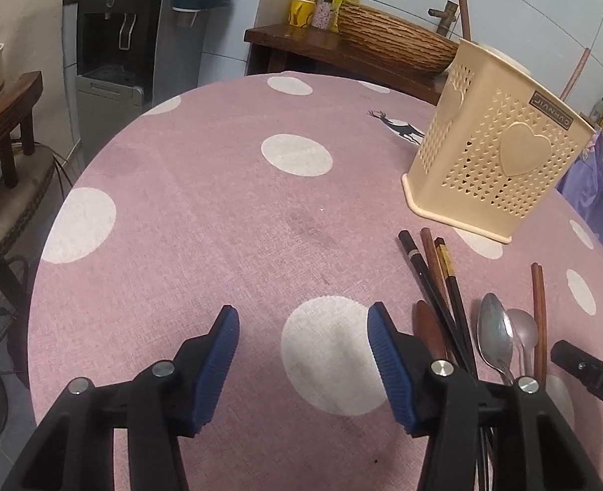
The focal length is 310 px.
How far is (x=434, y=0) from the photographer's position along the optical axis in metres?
0.78

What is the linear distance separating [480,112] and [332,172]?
141mm

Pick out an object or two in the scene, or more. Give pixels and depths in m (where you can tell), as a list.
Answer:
- wicker basket (393, 38): 0.624 m
- cream perforated utensil holder (495, 161): 0.207 m
- pink dotted table (204, 206): 0.206 m
- water dispenser (128, 33)

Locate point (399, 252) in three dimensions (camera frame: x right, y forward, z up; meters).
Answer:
(0.073, 0.221, -0.006)

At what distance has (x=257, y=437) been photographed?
119 millimetres

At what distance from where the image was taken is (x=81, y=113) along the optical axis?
73.0 cm

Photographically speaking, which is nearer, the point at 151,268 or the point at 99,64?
the point at 151,268

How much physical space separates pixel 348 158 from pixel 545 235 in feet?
0.96

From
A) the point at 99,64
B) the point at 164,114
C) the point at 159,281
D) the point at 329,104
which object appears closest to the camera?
the point at 159,281

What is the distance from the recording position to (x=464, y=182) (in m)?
0.23

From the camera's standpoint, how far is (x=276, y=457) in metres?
0.11

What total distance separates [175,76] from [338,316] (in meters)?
0.88

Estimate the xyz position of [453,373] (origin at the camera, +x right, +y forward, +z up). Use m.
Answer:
(0.041, 0.071, -0.035)

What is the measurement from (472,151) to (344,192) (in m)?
0.11

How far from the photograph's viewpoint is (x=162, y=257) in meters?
0.17

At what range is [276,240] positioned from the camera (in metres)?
0.20

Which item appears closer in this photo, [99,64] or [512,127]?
[512,127]

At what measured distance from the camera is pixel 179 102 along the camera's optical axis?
0.30 m
